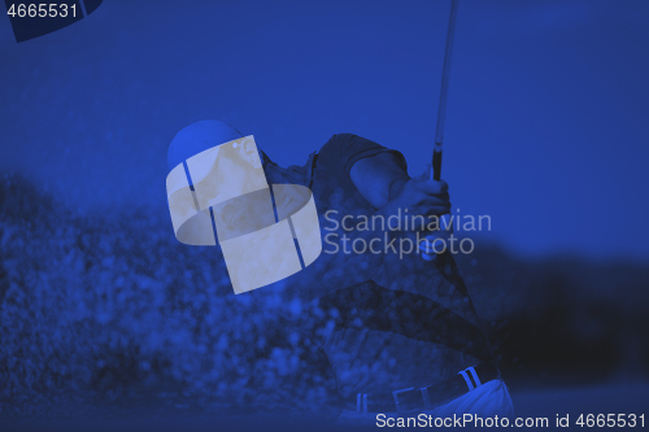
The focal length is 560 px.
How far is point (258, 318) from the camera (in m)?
1.433
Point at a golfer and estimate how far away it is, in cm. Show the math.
Position in the image: (384, 289)
Edge pixels: (223, 123), (457, 414)
Size in pixels = sqrt((457 - 223)^2 + (414 - 123)^2) = 373 px
Physical size: about 80.0 cm
Distance from the camera = focal length * physical size / size in pixels = 560 * 80.0 / 373 = 120.1 cm
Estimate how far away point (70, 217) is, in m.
1.503
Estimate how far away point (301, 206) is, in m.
1.276
